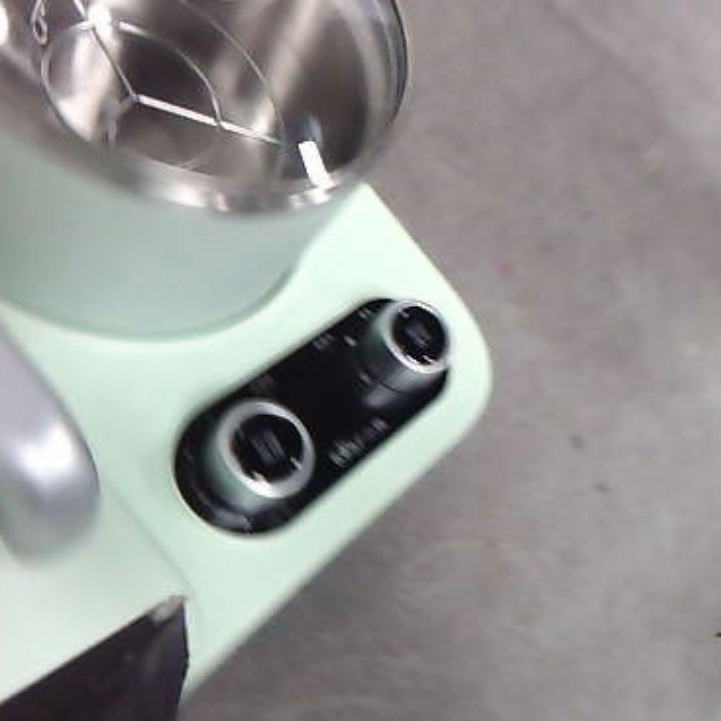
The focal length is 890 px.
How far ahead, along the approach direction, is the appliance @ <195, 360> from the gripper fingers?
20.2 centimeters

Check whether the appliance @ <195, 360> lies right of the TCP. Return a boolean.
false

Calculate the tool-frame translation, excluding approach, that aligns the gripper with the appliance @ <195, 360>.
left: 9.6 centimeters / down: 2.5 centimeters

